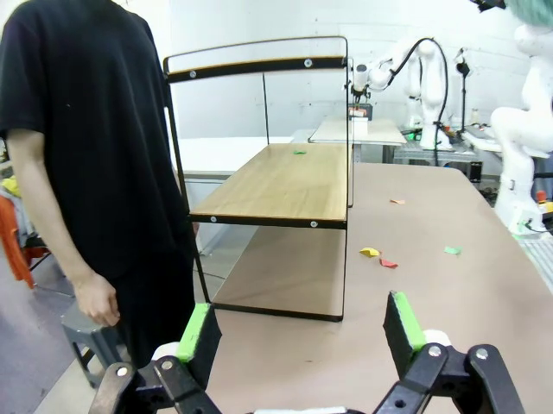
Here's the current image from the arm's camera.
Input: How far away from the viewer does the shelf seen at (285, 179) sit (cm)?
Output: 48.0 cm
Input: The point at (468, 54) is how far from the camera (cm)?
Output: 271.1 cm
Input: Taking 420 cm as the threshold, is the point at (200, 131) beyond it from the camera? Answer yes or no.
Output: no
Input: In this picture, how far from the camera is the point at (111, 215) (cm)?
Output: 53.4 cm
Input: How far is the point at (203, 171) from where the picture was taken (cm)?
Output: 123.9 cm
Input: The point at (225, 30) and the point at (79, 100): which one is nearer to the camera?
Output: the point at (79, 100)
